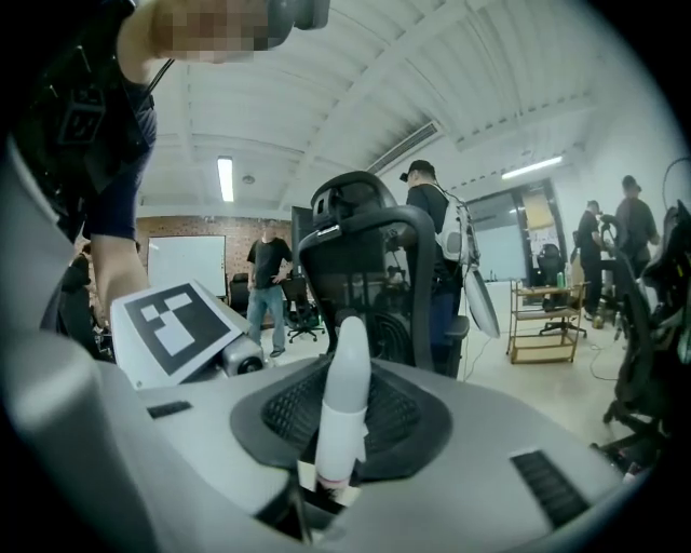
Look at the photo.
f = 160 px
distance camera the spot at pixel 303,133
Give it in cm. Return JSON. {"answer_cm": 177.0}
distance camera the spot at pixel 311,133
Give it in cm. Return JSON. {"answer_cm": 179.1}
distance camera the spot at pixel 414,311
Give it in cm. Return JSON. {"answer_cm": 39.2}
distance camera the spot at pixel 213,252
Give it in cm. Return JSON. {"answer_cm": 198.1}
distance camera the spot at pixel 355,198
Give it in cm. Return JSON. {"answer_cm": 46.2}
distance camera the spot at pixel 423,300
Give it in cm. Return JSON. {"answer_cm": 38.0}
